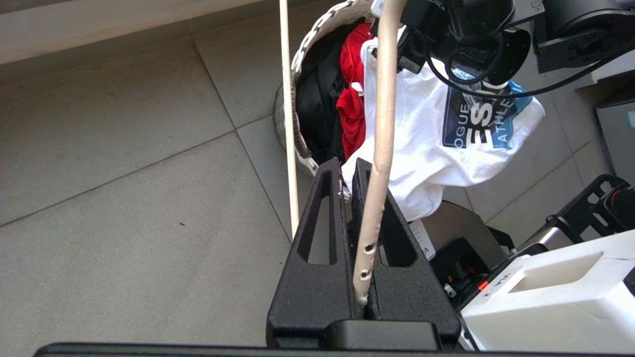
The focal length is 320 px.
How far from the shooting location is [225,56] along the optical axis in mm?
757

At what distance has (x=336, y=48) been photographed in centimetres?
55.6

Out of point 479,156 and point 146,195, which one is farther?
point 146,195

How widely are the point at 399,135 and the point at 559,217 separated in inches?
13.84

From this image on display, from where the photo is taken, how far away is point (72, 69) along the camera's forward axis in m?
0.63

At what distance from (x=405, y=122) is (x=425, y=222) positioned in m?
0.27

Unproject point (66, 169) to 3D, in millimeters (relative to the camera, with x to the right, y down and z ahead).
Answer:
(-493, -24, 625)

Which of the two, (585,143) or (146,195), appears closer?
(146,195)

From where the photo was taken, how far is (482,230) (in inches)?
29.34

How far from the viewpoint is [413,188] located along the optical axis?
1.597 ft

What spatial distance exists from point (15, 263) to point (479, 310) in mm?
792

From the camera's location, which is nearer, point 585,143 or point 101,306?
point 101,306

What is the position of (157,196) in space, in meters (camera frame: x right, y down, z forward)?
(-0.344, 0.031, 0.688)

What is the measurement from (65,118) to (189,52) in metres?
0.28

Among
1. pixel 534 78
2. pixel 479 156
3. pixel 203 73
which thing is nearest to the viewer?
pixel 479 156

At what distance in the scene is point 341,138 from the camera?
0.54 metres

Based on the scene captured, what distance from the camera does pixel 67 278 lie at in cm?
62.0

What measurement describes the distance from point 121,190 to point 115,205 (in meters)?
0.03

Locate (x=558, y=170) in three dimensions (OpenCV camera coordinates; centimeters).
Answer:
(92.4, -4.5, 123.6)

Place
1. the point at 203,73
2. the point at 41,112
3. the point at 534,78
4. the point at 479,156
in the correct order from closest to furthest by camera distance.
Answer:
the point at 479,156 → the point at 41,112 → the point at 203,73 → the point at 534,78

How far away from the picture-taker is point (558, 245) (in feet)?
1.81

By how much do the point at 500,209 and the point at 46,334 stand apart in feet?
4.12

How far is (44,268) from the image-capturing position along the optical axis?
606 millimetres
